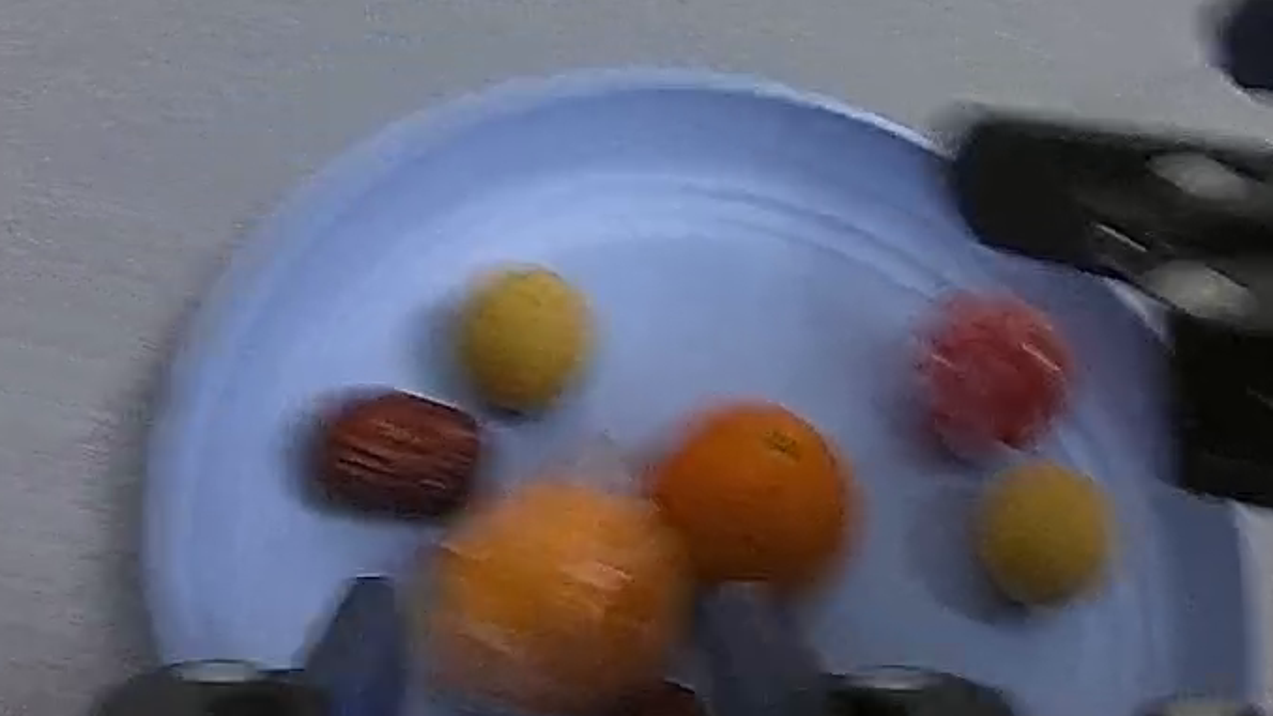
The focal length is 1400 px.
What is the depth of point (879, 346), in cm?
28.3
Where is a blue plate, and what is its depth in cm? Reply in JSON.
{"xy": [659, 186], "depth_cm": 28.9}
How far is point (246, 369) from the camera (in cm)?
23.8
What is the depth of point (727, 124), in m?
0.289
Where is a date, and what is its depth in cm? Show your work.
Pixel: (397, 451)
Opposite edges: (307, 444), (481, 467)
Size in the image = √((481 - 307)² + (467 - 444)²) = 176 px
True size ≈ 3.0 cm
Depth = focal length × true size / size in the image = 1400 × 3.0 / 176 = 23.9 cm
